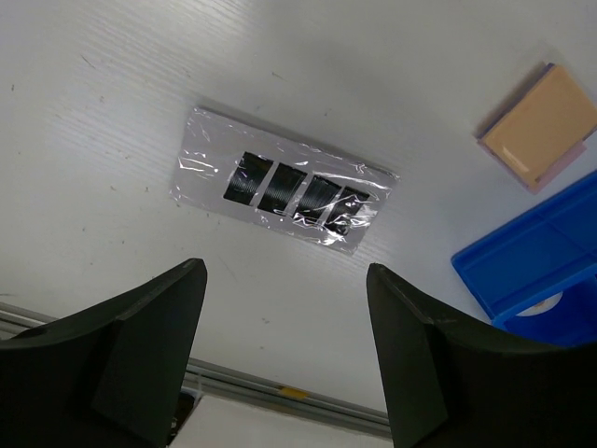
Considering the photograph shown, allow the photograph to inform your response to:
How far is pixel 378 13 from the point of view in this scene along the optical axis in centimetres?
24.2

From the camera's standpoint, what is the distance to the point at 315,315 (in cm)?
37.7

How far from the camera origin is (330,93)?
10.48 inches

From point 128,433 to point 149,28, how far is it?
0.241 m

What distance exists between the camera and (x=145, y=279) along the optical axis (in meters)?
0.337

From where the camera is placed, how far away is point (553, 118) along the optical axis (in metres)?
0.266

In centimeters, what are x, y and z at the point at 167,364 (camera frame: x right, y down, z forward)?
(-3.9, 4.1, 10.9)

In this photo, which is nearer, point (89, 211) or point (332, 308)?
point (89, 211)

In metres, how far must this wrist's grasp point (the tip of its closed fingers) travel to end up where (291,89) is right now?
0.162

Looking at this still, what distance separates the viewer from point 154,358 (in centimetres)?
9.9

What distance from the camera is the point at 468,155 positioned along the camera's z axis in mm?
299

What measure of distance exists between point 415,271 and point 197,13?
0.282 meters

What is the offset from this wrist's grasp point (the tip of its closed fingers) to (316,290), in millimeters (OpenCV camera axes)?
(24, 45, 210)

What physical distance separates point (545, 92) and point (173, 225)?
30.1 cm

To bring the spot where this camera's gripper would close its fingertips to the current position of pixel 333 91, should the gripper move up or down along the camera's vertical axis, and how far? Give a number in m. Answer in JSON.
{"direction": "up", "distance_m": 0.115}

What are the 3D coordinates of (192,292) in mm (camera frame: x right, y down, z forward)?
(-38, 24, 133)

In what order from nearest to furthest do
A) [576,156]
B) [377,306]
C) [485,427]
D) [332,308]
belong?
1. [485,427]
2. [377,306]
3. [576,156]
4. [332,308]

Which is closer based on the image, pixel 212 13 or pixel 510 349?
pixel 510 349

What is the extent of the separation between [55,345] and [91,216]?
275 millimetres

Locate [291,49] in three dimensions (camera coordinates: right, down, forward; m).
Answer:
(-0.005, -0.122, 0.249)

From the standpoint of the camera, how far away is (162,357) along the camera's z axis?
105 mm

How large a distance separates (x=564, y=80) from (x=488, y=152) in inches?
2.66

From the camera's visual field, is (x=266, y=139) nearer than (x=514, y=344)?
No

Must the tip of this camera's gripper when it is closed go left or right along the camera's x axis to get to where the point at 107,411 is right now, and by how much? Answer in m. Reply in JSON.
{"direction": "left", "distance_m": 0.034}

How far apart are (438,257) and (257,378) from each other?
24.4 cm

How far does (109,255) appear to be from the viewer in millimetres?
321

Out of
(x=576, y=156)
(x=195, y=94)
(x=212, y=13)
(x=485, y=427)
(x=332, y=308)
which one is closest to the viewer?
(x=485, y=427)
